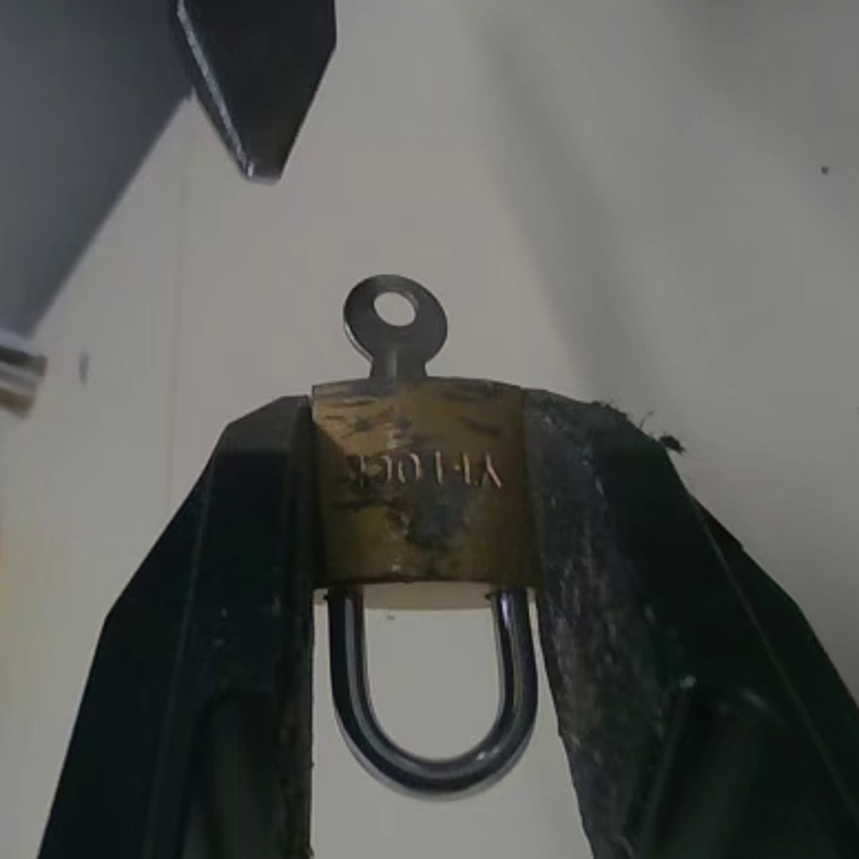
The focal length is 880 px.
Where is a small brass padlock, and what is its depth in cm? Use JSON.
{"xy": [423, 494], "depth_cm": 8.7}
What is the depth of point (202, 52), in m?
0.124
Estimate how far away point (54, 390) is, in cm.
65.0
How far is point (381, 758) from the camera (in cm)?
8.4
